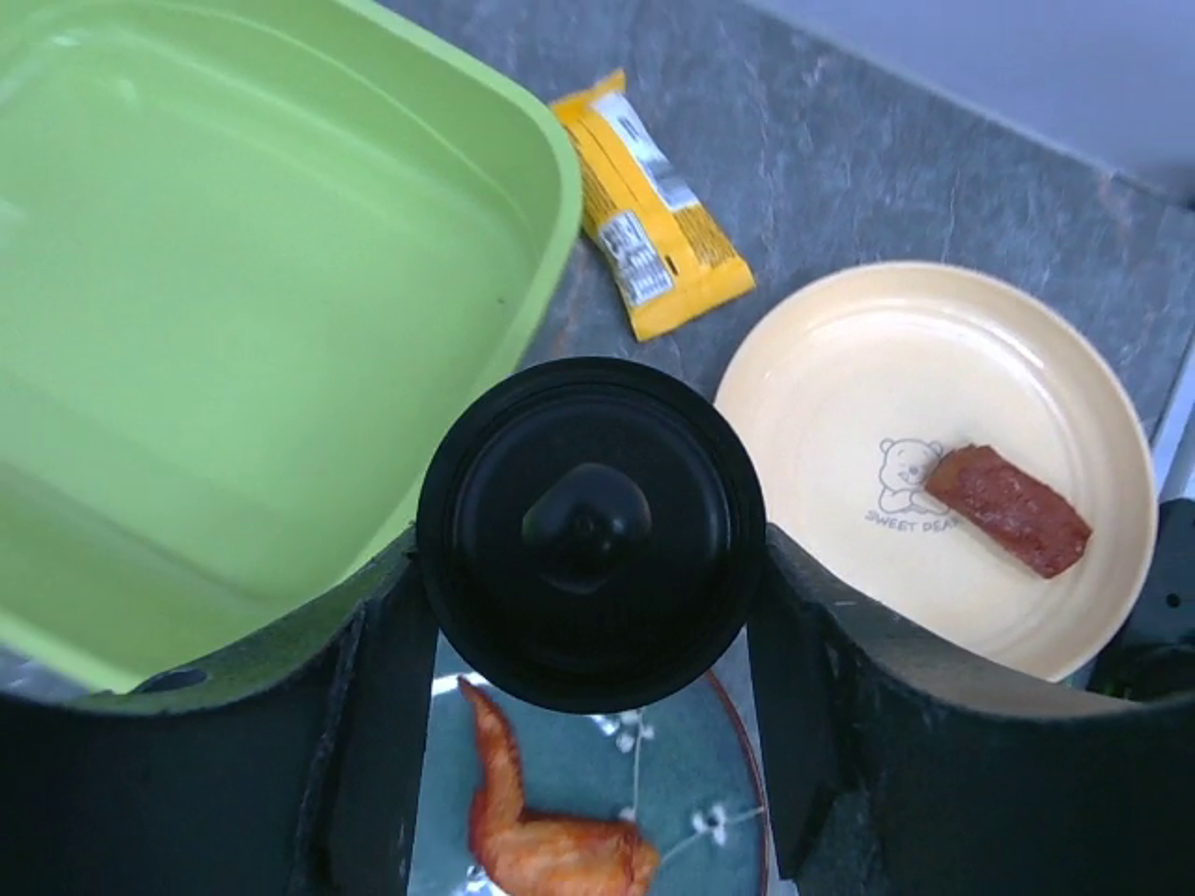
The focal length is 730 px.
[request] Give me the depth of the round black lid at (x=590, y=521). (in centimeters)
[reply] Roughly 11.4 cm from the viewpoint.
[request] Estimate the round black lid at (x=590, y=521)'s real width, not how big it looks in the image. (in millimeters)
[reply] I'd say 60 mm.
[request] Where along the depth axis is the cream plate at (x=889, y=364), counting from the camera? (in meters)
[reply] Approximately 0.353 m.
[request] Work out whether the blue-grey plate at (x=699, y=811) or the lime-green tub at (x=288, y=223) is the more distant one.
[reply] The lime-green tub is further.
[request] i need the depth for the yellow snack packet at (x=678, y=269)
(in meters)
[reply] Estimated at 0.351 m.
